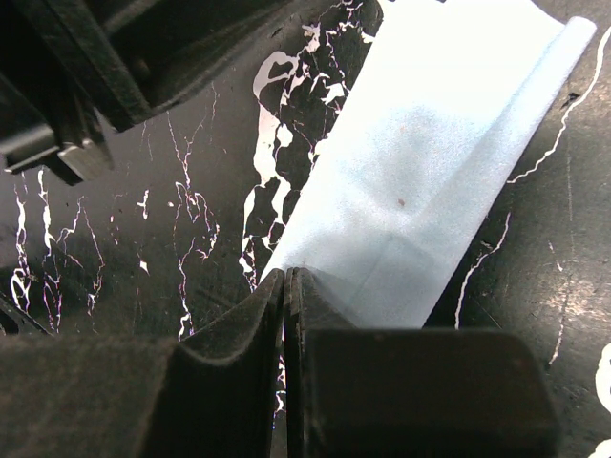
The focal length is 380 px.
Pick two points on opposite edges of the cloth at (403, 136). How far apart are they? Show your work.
Real size ≈ 5.8 cm
Edges: (345, 105), (501, 188)
Size in the image = √((501 - 345)² + (188 - 105)²) = 177 px
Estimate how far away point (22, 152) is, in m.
0.07
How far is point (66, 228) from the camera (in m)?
0.24
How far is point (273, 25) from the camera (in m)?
0.10
